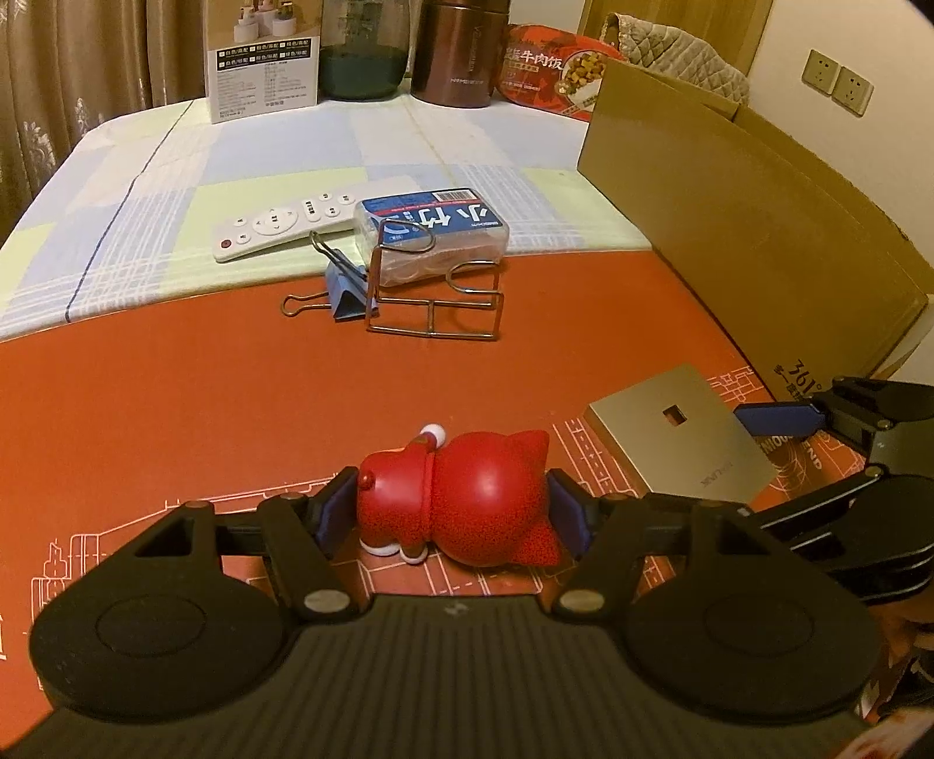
deeper of the red toy and the white remote: The white remote.
length of the red toy: 0.06 m.
spatial distance the red toy at (474, 496) to the white remote at (322, 212): 0.22 m.
